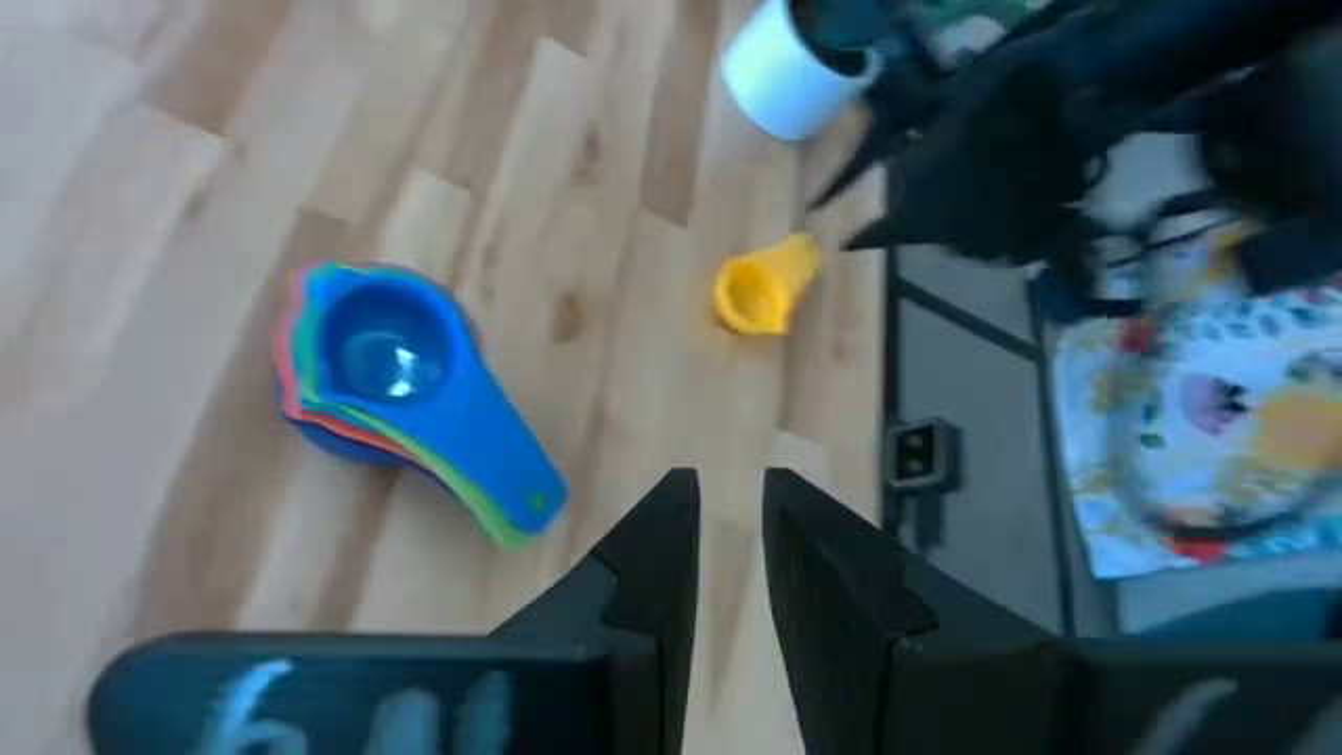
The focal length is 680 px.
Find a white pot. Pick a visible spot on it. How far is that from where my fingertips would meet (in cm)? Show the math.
Where the fingertips would meet: pixel (738, 502), depth ~ 11.0 cm
White pot: pixel (789, 93), depth ~ 51.6 cm
Forward = object depth - fingertip depth = 51.6 - 11.0 = 40.6 cm
Right of the fingertips ~ 7.7 cm
Down from the fingertips ~ -24.0 cm
Total distance = sqrt(forward**2 + right**2 + down**2) = sqrt(40.6**2 + 7.7**2 + (-24.0)**2) = 47.8 cm
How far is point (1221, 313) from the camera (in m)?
1.783
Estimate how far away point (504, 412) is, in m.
0.296
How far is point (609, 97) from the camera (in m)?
0.477
